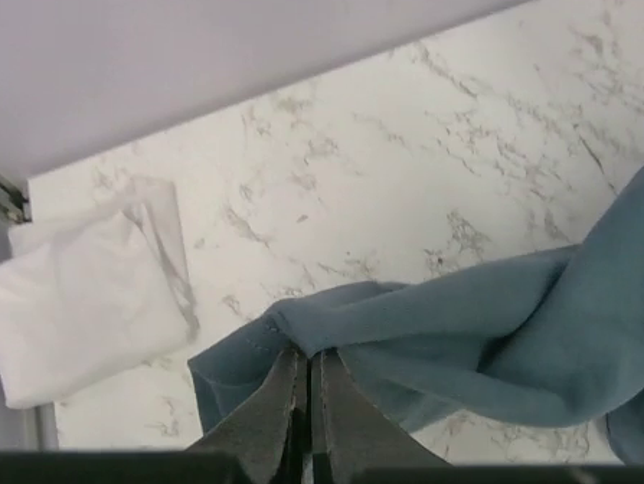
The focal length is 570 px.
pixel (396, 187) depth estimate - 23.1 inches
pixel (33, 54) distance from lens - 21.0 inches
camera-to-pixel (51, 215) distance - 24.9 inches
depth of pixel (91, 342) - 20.6 inches
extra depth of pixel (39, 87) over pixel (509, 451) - 4.0 inches
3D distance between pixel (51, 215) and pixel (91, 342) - 7.4 inches
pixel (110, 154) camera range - 25.9 inches
